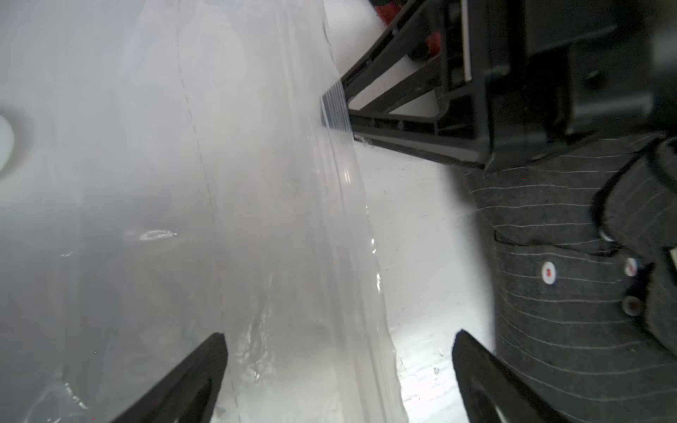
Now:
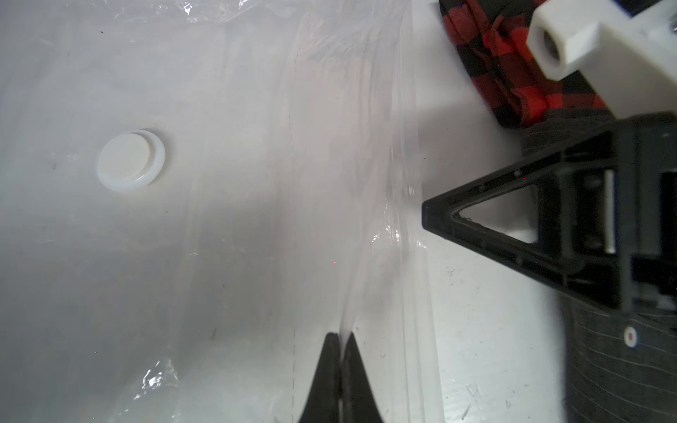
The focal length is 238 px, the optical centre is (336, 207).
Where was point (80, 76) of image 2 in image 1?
out of view
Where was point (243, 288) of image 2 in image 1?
[104, 305]
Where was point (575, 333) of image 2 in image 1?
[500, 279]
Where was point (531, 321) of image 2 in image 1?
[457, 275]
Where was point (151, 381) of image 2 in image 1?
out of view
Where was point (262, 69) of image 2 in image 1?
[110, 23]
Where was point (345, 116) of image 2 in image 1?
[226, 71]
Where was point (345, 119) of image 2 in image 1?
[225, 74]
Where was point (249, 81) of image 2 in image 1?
[93, 40]
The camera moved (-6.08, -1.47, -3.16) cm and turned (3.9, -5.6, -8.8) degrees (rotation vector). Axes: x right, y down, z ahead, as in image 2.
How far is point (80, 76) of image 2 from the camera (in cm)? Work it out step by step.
Same point in image 1: out of view, so can't triangulate
Depth ≈ 23.2 cm
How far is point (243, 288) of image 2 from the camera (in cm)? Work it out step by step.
Same point in image 1: (104, 305)
Lens distortion: small
Corrected for the turn = (104, 305) rotated by (-3.9, 5.6, 8.8) degrees = (129, 282)
Disparity in x = 129 - 243 = -114 px
Pixels from centre = 129 - 336 = -207 px
Depth = (focal length * move right - pixels from centre * move ahead) / disparity = (238 * (-6.08) - (-207) * (-3.16)) / (-114) = (-1447.04 - 654.12) / (-114) = -2101.16 / (-114) = 18.4 cm
